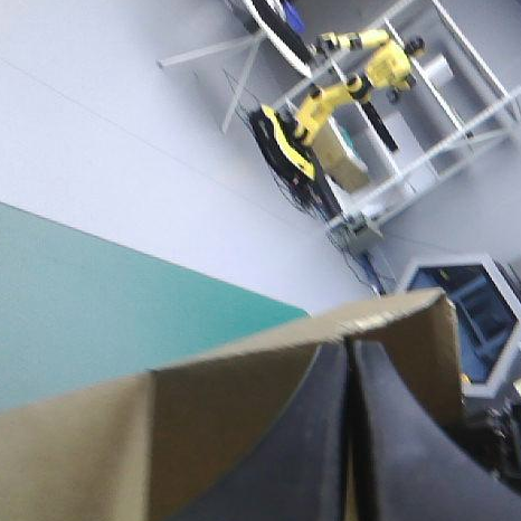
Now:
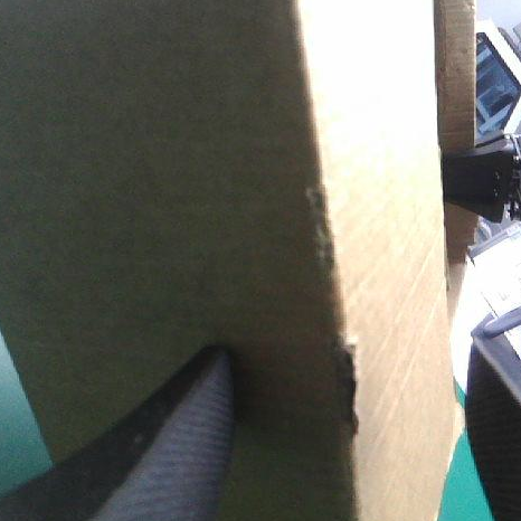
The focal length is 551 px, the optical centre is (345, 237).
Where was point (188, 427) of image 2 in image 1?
on the gripper
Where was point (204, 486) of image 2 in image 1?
on the gripper
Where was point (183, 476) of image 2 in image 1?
on the gripper
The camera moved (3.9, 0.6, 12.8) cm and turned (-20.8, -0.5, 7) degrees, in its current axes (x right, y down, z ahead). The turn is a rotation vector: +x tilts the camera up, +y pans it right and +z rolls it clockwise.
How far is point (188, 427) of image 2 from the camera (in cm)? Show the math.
In image 1: it moves with the camera, so can't triangulate
Depth ~ 8.9 cm
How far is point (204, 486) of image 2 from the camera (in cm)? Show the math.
In image 1: it moves with the camera, so can't triangulate
Depth ~ 9.7 cm
